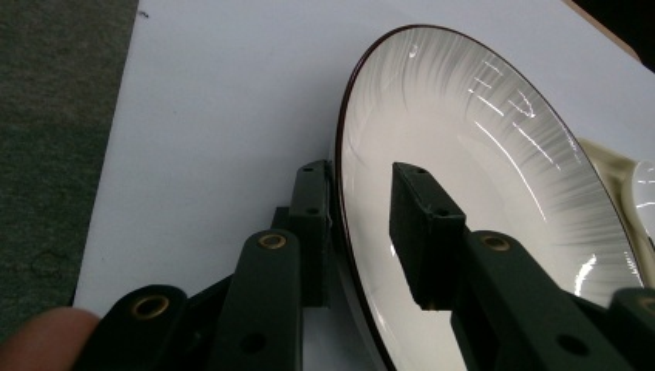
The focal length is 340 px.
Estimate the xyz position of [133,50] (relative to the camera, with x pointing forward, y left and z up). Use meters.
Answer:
(0.106, 0.062, 0.043)

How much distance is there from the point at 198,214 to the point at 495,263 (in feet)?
0.258

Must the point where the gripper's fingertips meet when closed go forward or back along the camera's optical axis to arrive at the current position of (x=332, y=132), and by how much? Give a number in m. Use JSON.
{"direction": "forward", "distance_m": 0.021}

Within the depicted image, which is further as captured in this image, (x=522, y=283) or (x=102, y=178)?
(x=102, y=178)

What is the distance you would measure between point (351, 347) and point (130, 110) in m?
0.102

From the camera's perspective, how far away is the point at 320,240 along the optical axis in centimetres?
7.4

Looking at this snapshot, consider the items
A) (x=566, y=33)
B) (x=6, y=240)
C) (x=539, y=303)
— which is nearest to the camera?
(x=539, y=303)

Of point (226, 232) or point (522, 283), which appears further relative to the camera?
point (226, 232)

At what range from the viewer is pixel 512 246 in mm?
68

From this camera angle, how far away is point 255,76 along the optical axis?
0.127 metres

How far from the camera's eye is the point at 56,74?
0.649 meters

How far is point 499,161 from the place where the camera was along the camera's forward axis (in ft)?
0.602

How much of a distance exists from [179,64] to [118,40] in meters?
0.795

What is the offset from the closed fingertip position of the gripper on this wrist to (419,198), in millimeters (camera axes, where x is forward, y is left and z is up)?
(-32, -12, -1)

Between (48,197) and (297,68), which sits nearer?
(297,68)

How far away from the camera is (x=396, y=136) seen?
5.74 inches

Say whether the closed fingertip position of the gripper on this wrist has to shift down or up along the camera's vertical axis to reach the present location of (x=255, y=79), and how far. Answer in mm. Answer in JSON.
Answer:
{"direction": "up", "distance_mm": 42}

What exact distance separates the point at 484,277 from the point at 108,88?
81.5 cm

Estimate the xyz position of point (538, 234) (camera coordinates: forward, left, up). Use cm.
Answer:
(18.1, -11.4, -2.6)

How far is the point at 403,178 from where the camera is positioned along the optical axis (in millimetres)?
90

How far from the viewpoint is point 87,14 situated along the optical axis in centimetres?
72.2

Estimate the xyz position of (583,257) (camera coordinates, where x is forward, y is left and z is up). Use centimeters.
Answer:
(17.8, -13.7, -3.8)

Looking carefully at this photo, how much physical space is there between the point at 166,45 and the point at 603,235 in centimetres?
22.5

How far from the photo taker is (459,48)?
0.159 m

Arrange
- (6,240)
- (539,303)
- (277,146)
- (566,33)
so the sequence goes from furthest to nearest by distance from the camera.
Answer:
1. (6,240)
2. (566,33)
3. (277,146)
4. (539,303)

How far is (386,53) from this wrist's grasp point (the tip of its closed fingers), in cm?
5.1

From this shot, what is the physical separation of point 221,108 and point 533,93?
162 millimetres
